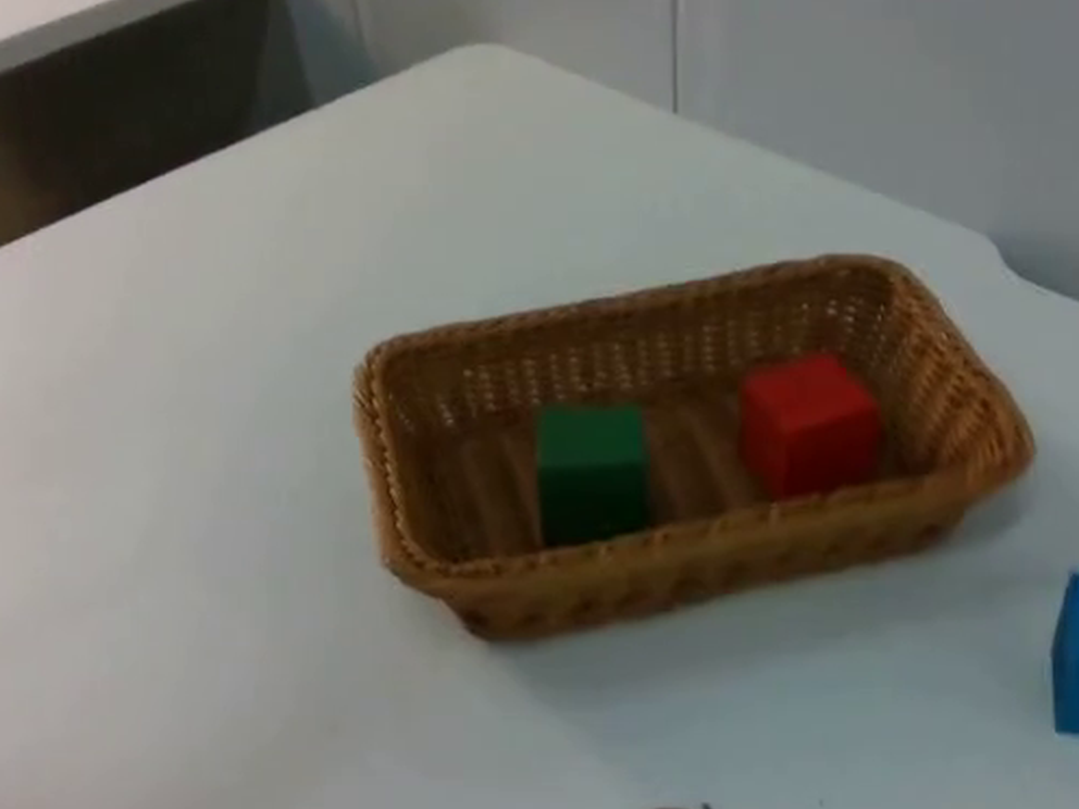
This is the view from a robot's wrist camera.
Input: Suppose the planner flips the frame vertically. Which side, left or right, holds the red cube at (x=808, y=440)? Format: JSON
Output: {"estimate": "right"}
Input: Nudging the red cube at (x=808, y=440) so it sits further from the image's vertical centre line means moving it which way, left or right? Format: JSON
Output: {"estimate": "right"}
